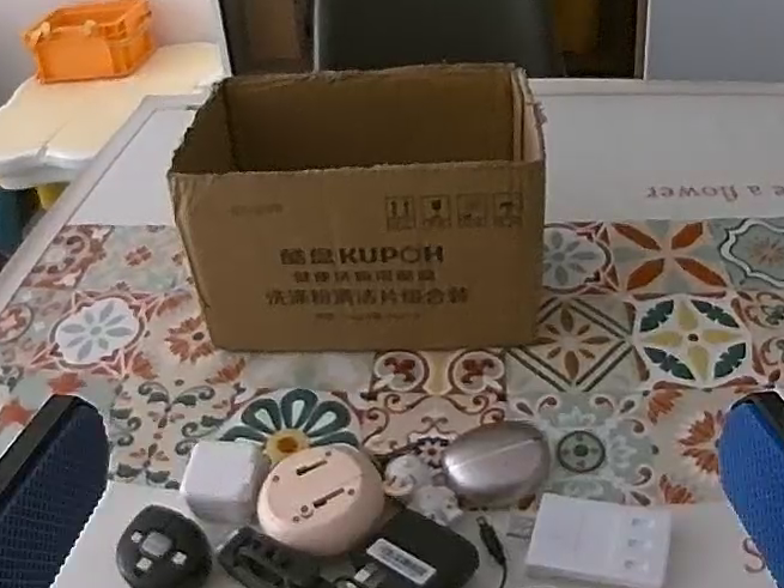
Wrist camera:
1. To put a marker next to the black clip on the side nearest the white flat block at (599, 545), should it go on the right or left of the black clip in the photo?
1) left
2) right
2
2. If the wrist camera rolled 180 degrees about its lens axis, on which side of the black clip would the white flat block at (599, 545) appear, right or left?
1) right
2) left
2
